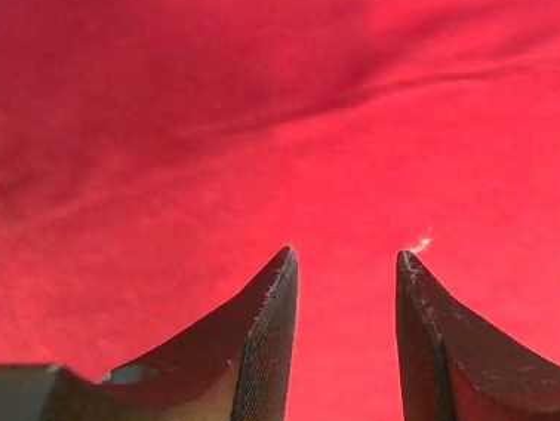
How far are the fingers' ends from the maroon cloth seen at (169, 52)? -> About 7.7 cm.
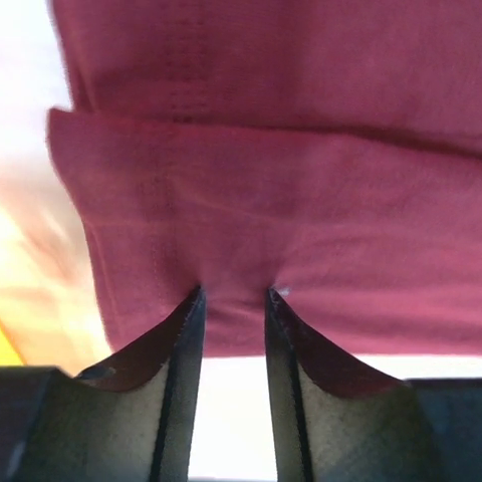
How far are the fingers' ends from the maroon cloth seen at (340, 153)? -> About 6.9 cm.
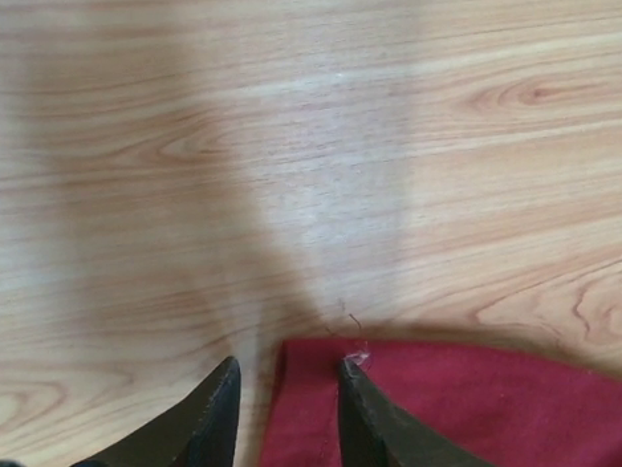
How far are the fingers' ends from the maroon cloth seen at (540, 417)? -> About 10.0 cm.
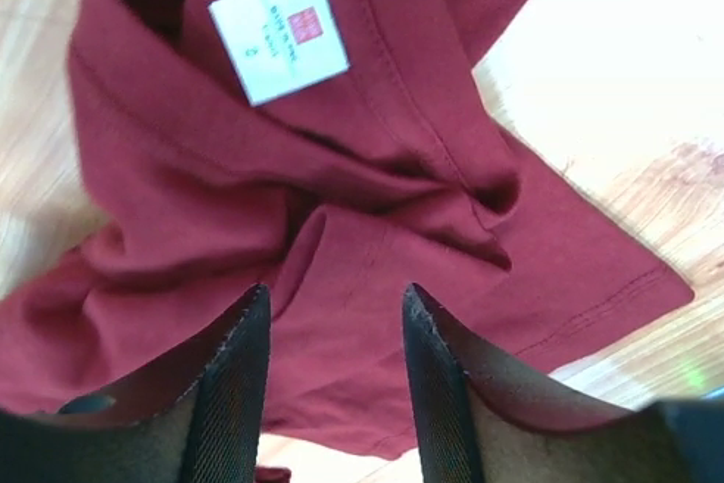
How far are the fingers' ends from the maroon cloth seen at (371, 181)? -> About 4.0 cm.
